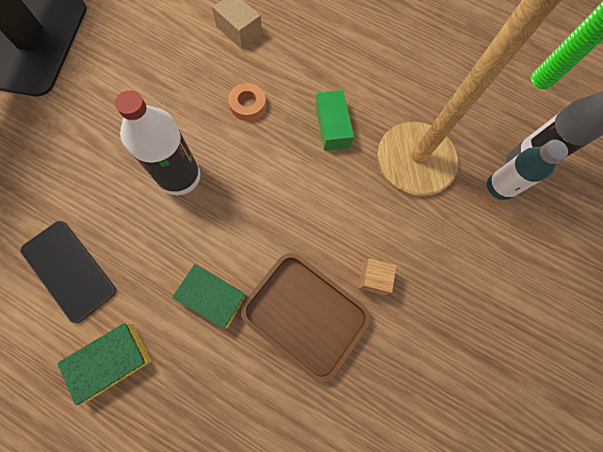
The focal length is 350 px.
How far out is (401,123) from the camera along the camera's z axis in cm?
60.8

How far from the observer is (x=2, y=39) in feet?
2.037

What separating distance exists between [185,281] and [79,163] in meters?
0.279

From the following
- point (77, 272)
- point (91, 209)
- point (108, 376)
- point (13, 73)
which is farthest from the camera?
point (13, 73)

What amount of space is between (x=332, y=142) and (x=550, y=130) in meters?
0.320

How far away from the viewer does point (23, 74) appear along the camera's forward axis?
23.70 inches

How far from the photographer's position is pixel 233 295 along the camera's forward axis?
0.493 m

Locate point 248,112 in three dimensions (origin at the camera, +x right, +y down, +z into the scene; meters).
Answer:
(-0.090, -0.193, 0.592)

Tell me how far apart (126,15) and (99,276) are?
497 mm

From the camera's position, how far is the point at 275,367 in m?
0.498

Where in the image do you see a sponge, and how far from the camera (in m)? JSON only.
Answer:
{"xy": [209, 297], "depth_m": 0.491}

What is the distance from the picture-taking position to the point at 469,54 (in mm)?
674

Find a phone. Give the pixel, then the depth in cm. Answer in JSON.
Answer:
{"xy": [68, 271], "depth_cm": 51.4}

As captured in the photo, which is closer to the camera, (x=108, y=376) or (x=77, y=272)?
(x=108, y=376)

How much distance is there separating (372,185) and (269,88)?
10.15 inches

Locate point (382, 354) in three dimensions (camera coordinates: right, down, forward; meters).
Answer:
(0.118, 0.188, 0.509)

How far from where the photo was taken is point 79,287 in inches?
20.00

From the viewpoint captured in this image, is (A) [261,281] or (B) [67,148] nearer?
(A) [261,281]

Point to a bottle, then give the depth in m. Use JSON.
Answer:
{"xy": [526, 169], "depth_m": 0.505}

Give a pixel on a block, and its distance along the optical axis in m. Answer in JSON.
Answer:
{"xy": [334, 120], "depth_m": 0.577}

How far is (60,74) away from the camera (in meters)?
0.617
